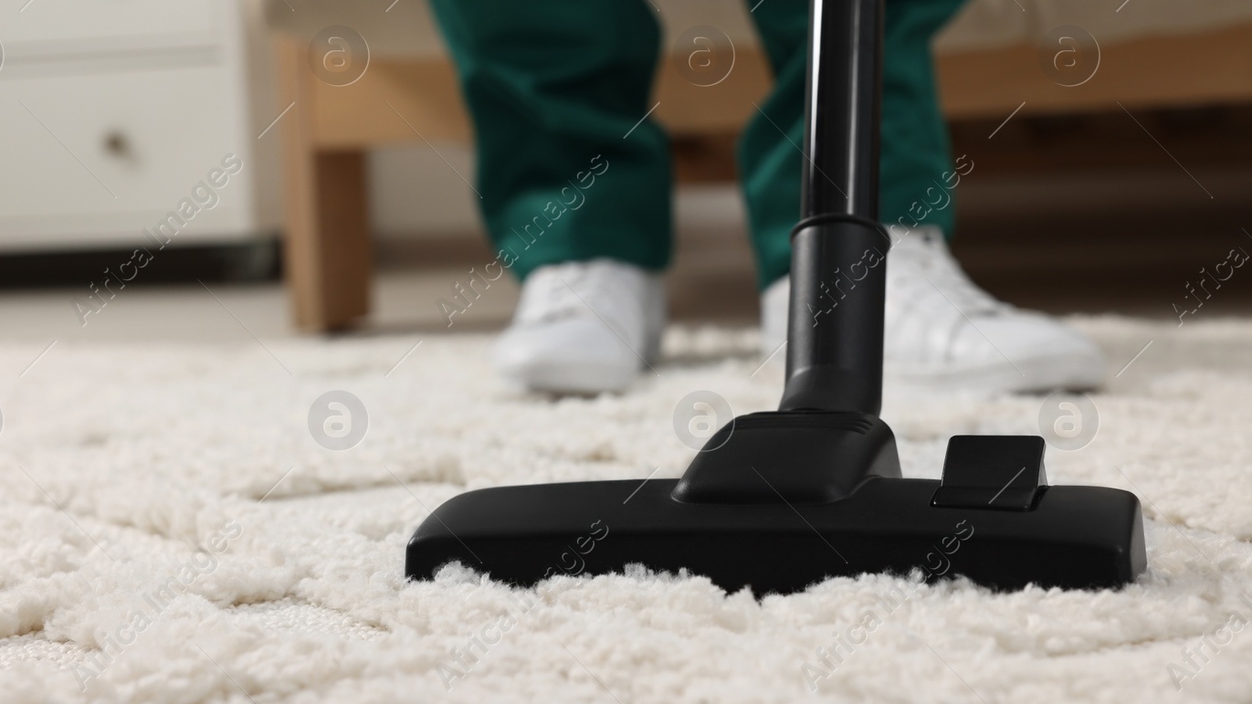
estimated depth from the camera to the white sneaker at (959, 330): 1.18m
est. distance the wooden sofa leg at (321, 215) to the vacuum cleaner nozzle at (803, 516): 0.99m
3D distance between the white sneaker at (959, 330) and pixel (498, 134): 0.38m
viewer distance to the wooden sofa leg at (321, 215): 1.77m
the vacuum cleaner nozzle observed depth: 0.83m
